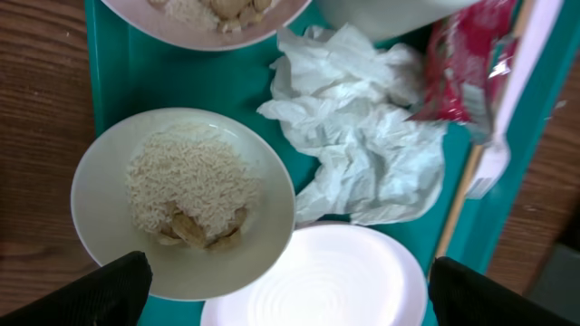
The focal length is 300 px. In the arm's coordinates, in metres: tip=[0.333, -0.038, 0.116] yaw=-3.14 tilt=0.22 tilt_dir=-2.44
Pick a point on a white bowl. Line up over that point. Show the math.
White bowl: at (196, 275)
Going straight down, the gripper lands at: (263, 169)
Offset right in the picture ≈ -0.047 m
Offset up in the picture ≈ -0.072 m
Picture right, in the arm's axes = (cos(yaw), sin(yaw)) = (cos(-3.14), sin(-3.14)) = (-1.000, -0.002)
Picture up, in the arm's axes = (-sin(yaw), cos(yaw)) = (0.002, -1.000)
Move = offset right × picture right + offset up × picture up = -0.047 × (-1.000, -0.002) + (-0.072) × (0.002, -1.000) = (0.047, 0.072) m
Target = tip + move = (0.333, -0.038) + (0.047, 0.072) = (0.380, 0.034) m
Distance to move = √(0.047² + 0.072²) = 0.086 m
Lined up before moving (within 0.02 m)? 0.086 ≥ 0.02, so no
